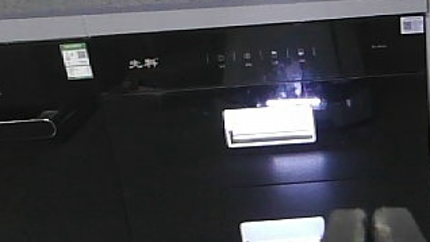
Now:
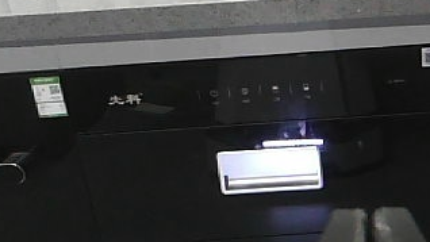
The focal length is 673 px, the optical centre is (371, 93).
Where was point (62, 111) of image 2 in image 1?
[88, 74]
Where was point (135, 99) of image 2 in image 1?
[152, 63]
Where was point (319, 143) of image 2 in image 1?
[313, 102]
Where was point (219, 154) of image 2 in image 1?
[225, 112]
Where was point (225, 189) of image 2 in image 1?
[230, 143]
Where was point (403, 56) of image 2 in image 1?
[385, 24]
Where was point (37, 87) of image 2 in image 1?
[66, 52]
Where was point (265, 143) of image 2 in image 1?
[266, 102]
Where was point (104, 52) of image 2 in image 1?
[126, 21]
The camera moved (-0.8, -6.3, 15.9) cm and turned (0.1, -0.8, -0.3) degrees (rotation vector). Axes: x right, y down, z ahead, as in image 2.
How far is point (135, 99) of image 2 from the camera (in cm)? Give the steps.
Match in image 1: (152, 63)
Lens distortion: small
With the camera's turn undone = (152, 63) rotated by (-0.1, 0.8, 0.3) degrees = (163, 63)
Shift in y = 63 − 99 = -36 px
Pixels from centre = 63 − 93 = -30 px
Depth = (focal length × move down − pixels from centre × move ahead) ÷ shift = (673 × (-6.3) − (-30) × 15.9) ÷ (-36) = (-4239.9 − (-477)) ÷ (-36) = -3762.9 ÷ (-36) = 104.5 cm
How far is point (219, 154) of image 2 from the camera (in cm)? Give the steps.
Match in image 1: (225, 112)
Lens distortion: small
With the camera's turn undone = (225, 112) rotated by (-0.1, 0.8, 0.3) degrees = (235, 112)
Shift in y = 112 − 154 = -42 px
Pixels from centre = 112 − 93 = 19 px
Depth = (focal length × move down − pixels from centre × move ahead) ÷ shift = (673 × (-6.3) − 19 × 15.9) ÷ (-42) = (-4239.9 − 302.1) ÷ (-42) = -4542 ÷ (-42) = 108.1 cm
